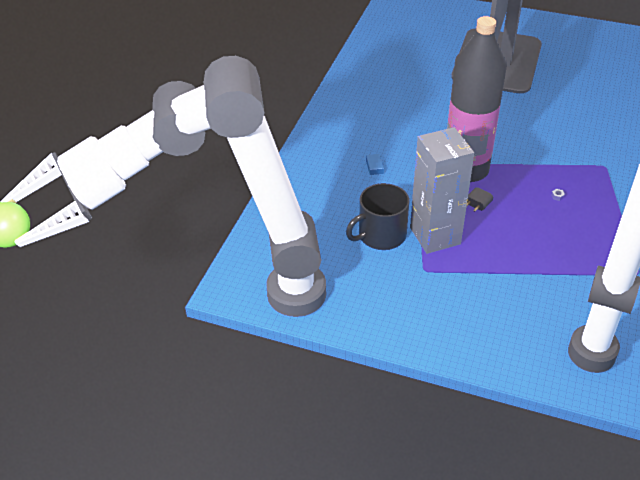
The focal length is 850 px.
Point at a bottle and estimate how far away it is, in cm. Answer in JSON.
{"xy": [478, 94], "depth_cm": 143.6}
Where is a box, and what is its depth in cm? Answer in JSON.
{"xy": [440, 189], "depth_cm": 134.7}
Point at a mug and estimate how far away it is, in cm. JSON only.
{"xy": [381, 226], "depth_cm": 141.8}
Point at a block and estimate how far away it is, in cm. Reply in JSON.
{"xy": [374, 164], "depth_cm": 159.7}
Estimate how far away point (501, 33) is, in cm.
192.5
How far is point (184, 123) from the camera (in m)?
1.157
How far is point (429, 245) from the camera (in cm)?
143.2
